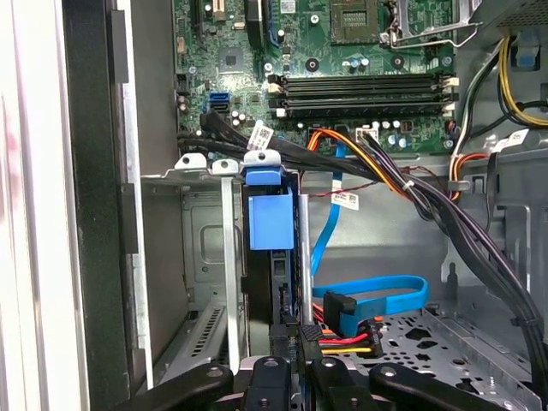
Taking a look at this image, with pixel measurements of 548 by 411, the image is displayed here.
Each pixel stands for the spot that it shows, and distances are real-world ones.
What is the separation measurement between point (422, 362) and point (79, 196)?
0.234 m

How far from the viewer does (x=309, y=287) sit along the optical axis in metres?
0.177

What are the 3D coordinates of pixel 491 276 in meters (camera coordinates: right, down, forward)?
(0.129, 0.040, 0.198)

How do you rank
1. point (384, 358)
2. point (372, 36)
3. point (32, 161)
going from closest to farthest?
point (32, 161)
point (384, 358)
point (372, 36)

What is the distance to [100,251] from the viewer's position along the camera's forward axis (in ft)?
0.487

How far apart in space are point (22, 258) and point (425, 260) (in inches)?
12.32

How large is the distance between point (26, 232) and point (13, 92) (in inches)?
2.36

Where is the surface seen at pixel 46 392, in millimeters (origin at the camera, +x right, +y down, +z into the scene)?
(-102, 83, 152)

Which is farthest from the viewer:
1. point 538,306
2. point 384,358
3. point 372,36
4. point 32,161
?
point 372,36

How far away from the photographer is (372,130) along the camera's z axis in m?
0.279

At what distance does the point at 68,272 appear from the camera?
0.148 metres

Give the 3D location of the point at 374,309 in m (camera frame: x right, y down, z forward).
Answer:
(0.054, 0.053, 0.179)

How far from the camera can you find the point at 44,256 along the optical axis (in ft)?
0.484

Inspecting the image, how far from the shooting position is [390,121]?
0.297 m

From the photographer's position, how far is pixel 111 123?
146 millimetres

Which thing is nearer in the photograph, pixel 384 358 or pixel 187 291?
pixel 384 358

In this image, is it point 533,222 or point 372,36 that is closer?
point 533,222

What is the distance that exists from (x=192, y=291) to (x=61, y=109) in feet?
0.696

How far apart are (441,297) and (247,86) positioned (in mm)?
269

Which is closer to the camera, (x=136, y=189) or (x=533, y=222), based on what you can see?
(x=136, y=189)

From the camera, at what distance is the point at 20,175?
0.473 ft

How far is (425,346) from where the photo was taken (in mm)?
256

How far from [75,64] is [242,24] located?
7.41 inches
